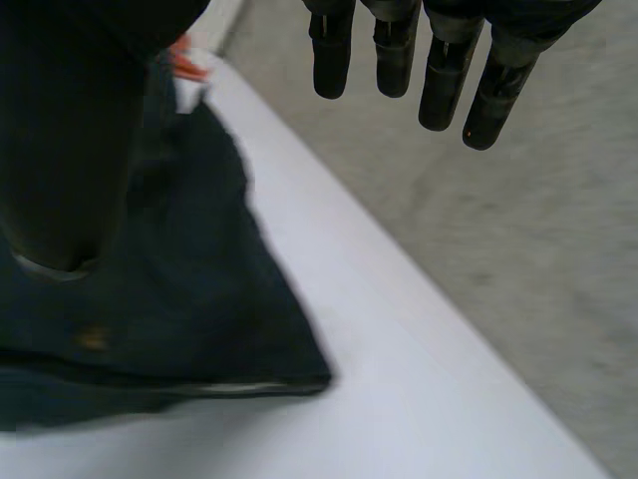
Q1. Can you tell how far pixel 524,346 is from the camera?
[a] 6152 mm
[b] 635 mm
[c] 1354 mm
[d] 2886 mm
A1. b

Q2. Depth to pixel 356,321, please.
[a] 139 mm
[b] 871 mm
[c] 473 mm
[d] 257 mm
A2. c

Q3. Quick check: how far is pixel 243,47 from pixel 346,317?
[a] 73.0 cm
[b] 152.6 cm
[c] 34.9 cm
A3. a

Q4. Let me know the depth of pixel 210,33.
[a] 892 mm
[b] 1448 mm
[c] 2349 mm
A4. a

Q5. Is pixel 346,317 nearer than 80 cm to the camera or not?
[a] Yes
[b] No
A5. a

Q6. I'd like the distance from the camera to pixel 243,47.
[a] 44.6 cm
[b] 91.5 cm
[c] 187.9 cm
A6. b

